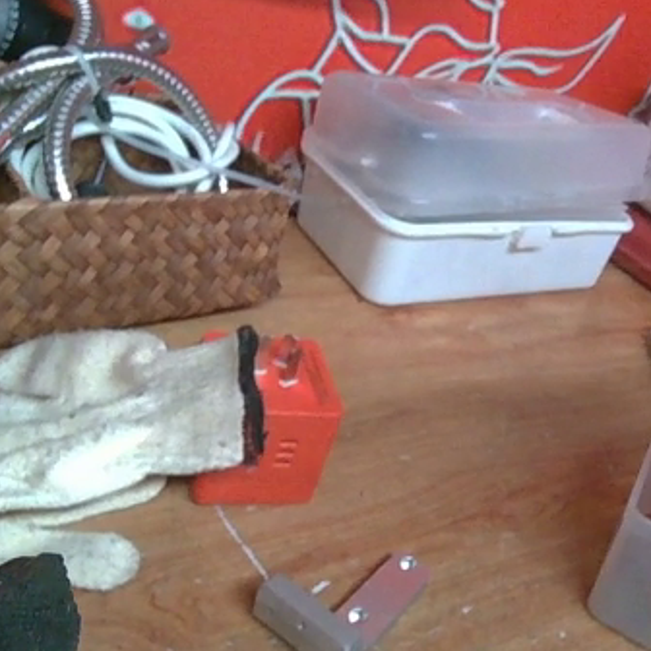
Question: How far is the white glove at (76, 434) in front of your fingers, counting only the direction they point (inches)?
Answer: Approx. 7.1 inches.

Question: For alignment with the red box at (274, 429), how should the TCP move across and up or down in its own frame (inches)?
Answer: Left: 2.8 inches / down: 4.5 inches.

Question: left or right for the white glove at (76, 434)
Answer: Left.

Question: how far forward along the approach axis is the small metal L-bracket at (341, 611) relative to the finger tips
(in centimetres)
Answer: Approx. 16.3 centimetres.

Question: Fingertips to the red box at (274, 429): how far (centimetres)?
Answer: Approx. 25.2 centimetres.

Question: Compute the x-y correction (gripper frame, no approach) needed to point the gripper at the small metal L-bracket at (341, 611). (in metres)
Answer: Left: 0.039 metres / down: 0.174 metres.

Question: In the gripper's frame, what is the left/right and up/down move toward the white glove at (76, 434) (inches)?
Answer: Left: 5.7 inches / down: 3.9 inches.

